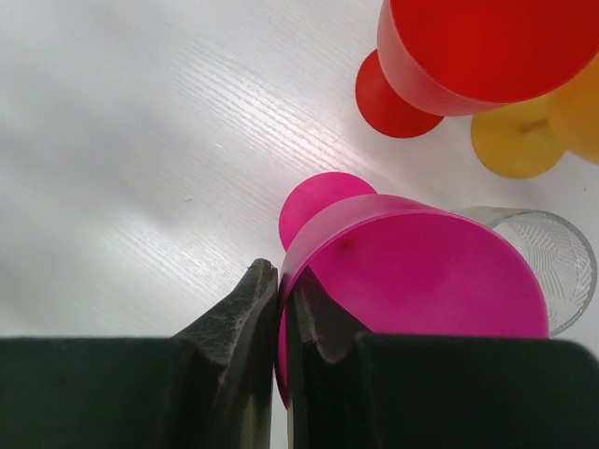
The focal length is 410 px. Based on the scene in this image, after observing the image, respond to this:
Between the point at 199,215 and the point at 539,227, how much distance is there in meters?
0.235

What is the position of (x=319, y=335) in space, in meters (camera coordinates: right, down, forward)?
(0.004, 0.022, 0.080)

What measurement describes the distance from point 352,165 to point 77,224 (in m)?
0.231

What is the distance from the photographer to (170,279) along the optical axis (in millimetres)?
330

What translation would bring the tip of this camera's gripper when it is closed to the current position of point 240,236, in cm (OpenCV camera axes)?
(-4.1, -0.8, 17.6)

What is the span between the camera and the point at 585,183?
1.036 feet

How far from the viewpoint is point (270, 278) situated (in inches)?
4.92

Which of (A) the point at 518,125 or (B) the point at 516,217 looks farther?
(A) the point at 518,125

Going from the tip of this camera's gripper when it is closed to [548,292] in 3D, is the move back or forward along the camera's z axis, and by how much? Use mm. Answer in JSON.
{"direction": "forward", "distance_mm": 79}

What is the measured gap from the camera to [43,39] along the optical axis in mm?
318

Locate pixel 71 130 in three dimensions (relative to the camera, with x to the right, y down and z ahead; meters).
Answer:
(-0.187, -0.077, 0.323)

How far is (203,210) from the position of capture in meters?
0.325

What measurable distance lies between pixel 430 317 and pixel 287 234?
0.131m

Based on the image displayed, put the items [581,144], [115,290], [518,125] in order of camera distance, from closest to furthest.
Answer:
[581,144], [518,125], [115,290]

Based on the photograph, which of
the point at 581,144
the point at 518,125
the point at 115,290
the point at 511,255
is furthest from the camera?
the point at 115,290

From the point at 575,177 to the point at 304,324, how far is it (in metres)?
0.316

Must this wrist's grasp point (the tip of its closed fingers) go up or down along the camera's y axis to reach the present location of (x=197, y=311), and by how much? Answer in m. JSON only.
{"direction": "down", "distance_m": 0.055}

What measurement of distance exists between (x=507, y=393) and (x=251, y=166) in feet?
0.987

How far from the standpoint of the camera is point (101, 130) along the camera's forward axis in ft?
1.056

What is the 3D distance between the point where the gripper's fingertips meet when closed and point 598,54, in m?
0.160

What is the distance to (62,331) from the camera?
0.335 m

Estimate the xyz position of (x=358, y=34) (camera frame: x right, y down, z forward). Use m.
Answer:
(0.046, -0.147, 0.311)

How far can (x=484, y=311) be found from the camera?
0.151m

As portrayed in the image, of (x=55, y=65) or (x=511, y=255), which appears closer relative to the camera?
(x=511, y=255)

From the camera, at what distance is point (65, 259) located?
1.085 feet

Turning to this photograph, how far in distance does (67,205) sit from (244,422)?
0.320 metres

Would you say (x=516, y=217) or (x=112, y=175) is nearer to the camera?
(x=516, y=217)
